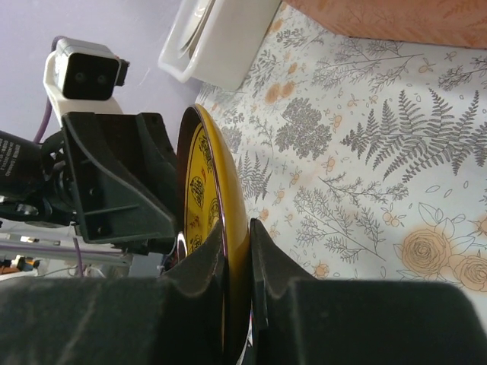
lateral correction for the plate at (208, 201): left
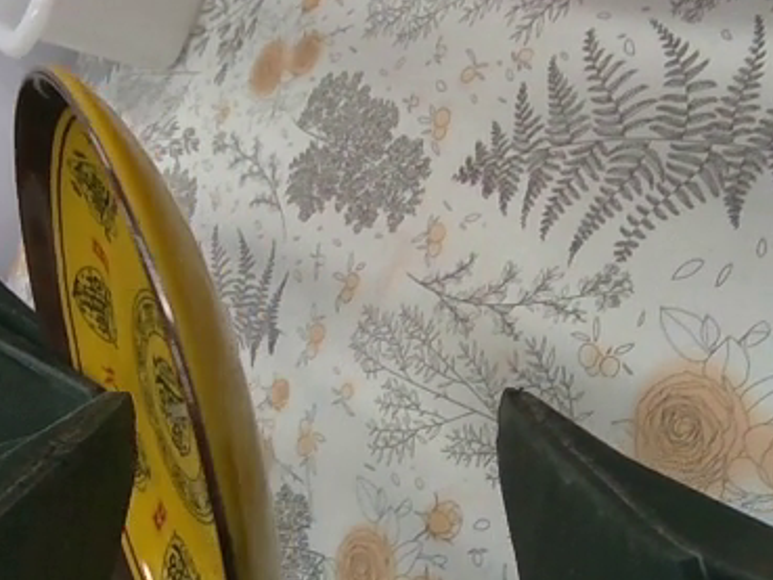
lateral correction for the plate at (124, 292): left
